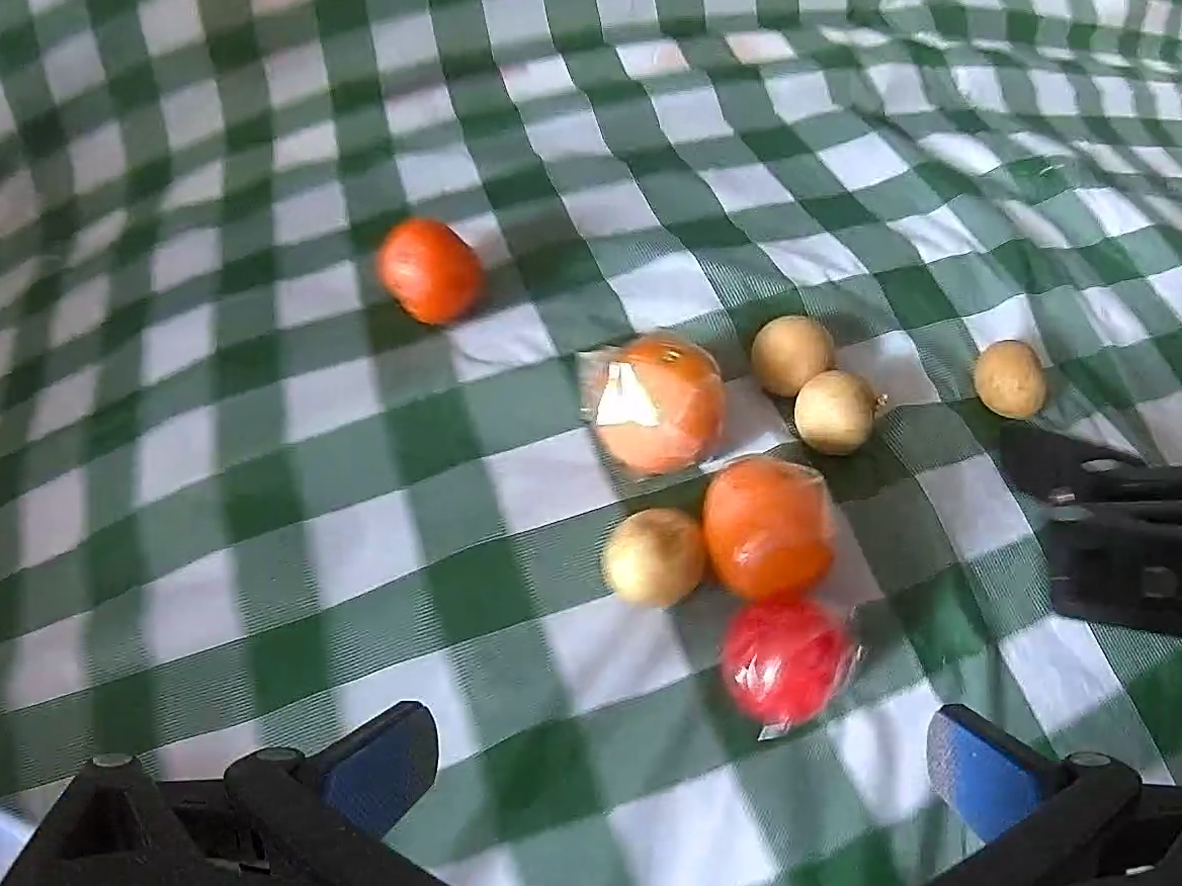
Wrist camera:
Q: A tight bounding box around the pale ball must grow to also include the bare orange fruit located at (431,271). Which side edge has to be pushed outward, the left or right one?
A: left
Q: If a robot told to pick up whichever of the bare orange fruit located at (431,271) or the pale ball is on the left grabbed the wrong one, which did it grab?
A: the pale ball
